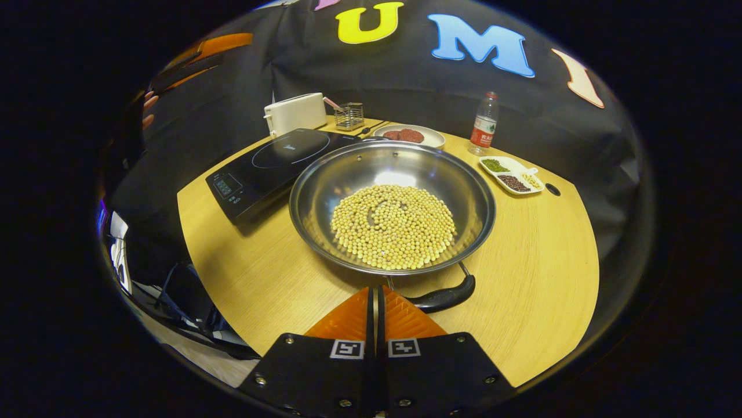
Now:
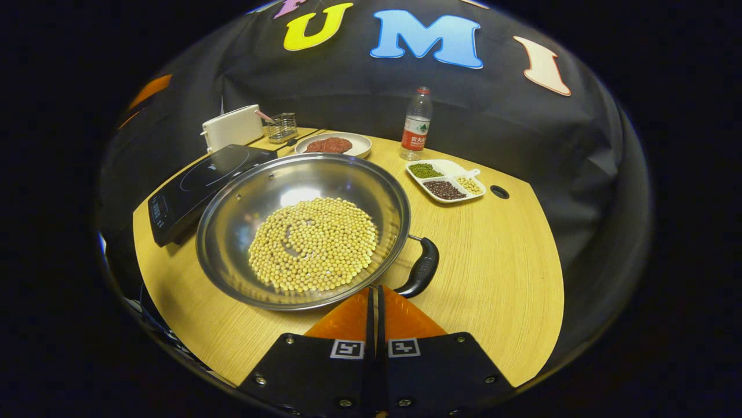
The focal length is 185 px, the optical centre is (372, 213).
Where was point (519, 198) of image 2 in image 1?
[568, 197]
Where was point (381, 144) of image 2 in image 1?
[449, 139]
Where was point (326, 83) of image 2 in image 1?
[391, 77]
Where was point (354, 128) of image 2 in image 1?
[419, 122]
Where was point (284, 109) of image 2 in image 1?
[349, 99]
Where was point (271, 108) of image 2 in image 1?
[334, 98]
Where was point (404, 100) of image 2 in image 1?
[471, 101]
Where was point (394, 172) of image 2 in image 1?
[470, 165]
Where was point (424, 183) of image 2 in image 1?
[498, 176]
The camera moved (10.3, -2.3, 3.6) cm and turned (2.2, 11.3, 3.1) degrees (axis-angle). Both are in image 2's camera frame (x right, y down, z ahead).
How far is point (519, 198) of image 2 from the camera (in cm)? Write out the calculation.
Match in image 1: (568, 197)
Lens distortion: too large to triangulate
Estimated depth: about 36.5 cm
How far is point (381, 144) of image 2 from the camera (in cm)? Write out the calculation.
Match in image 1: (449, 139)
Lens distortion: too large to triangulate
Estimated depth: about 55.0 cm
